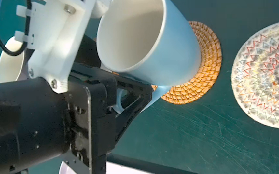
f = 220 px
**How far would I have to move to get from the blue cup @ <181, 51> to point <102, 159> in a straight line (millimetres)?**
about 115 millimetres

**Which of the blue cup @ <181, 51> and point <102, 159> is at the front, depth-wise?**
point <102, 159>

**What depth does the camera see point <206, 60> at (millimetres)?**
about 279 millimetres

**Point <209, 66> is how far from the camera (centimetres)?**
about 27.6 centimetres

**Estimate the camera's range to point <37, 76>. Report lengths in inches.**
about 5.7 inches

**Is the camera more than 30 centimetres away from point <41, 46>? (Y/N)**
N

